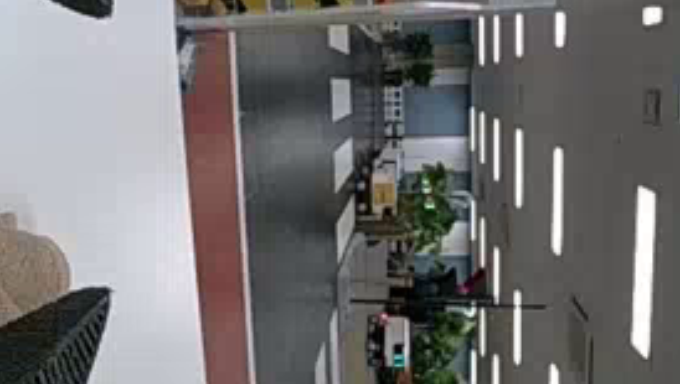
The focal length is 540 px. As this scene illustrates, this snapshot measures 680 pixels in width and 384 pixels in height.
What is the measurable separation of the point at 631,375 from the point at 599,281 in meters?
0.94

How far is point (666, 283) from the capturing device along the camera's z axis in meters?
3.81

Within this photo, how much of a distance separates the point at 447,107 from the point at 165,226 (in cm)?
718.1

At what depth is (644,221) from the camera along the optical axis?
404.0cm

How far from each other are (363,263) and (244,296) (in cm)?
435.3

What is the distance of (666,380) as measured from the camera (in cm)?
387.2

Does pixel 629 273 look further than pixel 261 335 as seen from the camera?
Yes

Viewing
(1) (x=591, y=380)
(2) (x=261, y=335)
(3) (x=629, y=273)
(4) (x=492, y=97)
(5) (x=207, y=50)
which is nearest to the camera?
(5) (x=207, y=50)

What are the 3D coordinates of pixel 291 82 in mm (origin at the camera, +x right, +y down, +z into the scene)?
(-416, -940, 4553)

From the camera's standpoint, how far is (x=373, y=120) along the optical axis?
24.588 feet

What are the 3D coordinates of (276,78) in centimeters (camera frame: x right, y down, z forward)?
(-48.8, -88.2, 408.0)

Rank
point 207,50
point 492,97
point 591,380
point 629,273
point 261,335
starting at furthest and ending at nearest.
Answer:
1. point 492,97
2. point 591,380
3. point 629,273
4. point 261,335
5. point 207,50

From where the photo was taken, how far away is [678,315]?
11.972ft

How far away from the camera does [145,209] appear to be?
0.46m

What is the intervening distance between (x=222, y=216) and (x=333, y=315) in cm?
367.5

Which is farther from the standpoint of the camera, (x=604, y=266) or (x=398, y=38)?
(x=398, y=38)

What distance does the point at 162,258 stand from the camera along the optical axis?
48.9 centimetres

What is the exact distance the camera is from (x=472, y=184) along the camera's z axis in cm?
757.6

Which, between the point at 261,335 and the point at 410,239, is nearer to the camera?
the point at 261,335

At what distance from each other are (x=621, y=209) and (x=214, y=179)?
345.8 centimetres

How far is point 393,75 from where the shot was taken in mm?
7970

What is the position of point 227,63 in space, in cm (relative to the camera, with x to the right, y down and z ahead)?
(-65.0, -74.4, 303.1)

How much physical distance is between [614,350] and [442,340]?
11.921ft
